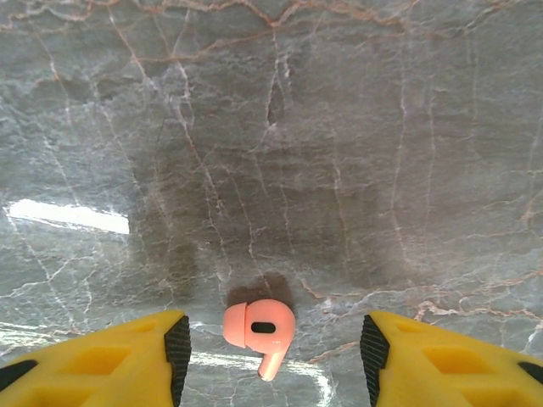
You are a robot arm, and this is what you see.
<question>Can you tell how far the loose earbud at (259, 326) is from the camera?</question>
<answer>95 mm.</answer>
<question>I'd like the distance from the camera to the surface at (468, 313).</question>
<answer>114 mm.</answer>
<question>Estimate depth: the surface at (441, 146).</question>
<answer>90 mm.</answer>
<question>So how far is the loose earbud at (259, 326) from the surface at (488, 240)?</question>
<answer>76 mm.</answer>
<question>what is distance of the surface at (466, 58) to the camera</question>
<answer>81 mm.</answer>
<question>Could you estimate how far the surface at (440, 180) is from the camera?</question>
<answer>94 mm.</answer>
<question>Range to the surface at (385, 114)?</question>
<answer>85 mm.</answer>
